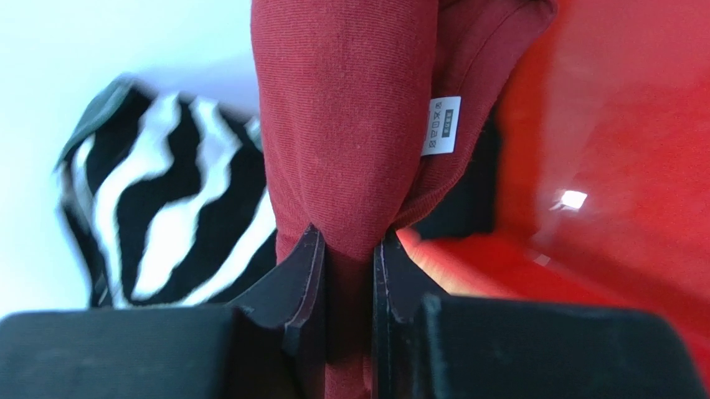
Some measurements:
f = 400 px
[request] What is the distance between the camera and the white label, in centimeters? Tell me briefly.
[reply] It's roughly 13.2 cm from the lens.
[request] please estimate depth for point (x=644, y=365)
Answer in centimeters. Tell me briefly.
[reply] That's 3.1 cm.
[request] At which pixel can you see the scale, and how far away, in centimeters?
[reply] I don't see the scale anywhere in the frame.
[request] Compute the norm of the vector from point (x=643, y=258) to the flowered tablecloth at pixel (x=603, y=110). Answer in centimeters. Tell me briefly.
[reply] The camera can't see the flowered tablecloth from here.
